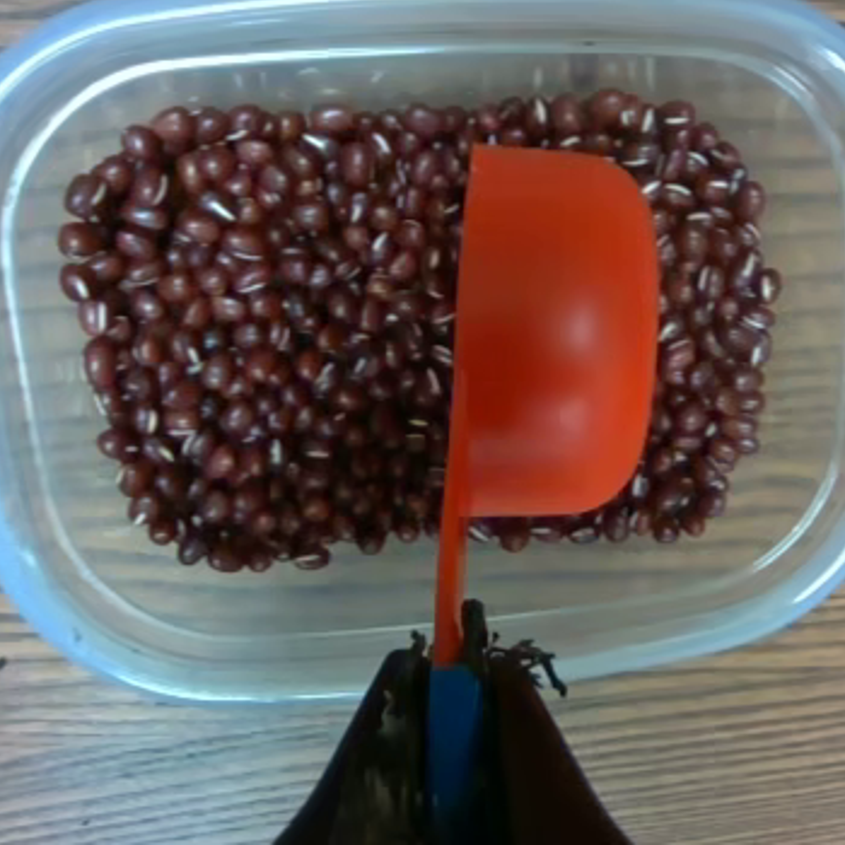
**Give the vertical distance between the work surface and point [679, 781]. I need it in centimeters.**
0.0 centimetres.

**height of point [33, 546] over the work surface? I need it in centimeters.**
7.2 centimetres.

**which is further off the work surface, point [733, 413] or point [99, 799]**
Point [733, 413].

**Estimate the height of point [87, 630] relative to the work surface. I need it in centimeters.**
7.4 centimetres.

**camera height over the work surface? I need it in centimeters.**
19.6 centimetres.

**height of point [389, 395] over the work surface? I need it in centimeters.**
3.9 centimetres.

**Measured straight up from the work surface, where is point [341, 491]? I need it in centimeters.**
3.8 centimetres.

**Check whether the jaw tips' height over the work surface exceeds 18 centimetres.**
No.

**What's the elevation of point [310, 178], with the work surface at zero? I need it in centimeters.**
3.8 centimetres.

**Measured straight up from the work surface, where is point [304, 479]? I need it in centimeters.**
4.0 centimetres.

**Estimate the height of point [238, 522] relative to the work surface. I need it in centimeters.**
4.1 centimetres.

